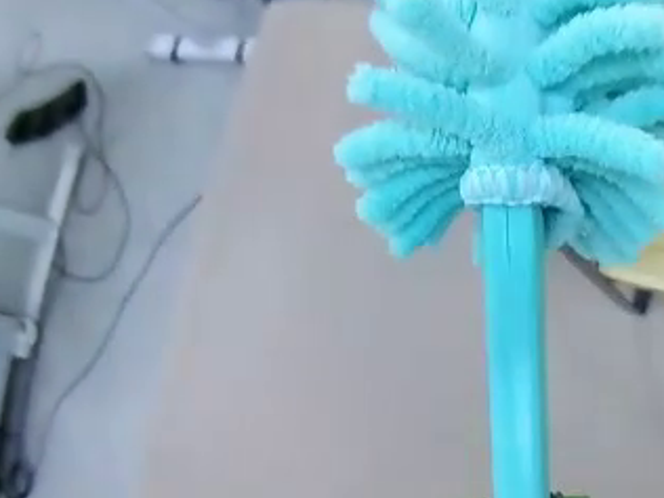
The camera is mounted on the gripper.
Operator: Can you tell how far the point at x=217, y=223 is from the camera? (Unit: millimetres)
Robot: 682 millimetres
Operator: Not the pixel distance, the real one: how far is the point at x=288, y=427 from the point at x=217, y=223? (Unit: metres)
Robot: 0.194 metres
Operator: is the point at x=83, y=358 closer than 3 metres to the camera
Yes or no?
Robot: Yes
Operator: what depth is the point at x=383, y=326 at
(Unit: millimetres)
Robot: 584 millimetres
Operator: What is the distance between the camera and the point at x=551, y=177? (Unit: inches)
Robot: 4.9 inches
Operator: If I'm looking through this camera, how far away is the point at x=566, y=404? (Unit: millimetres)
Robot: 505 millimetres
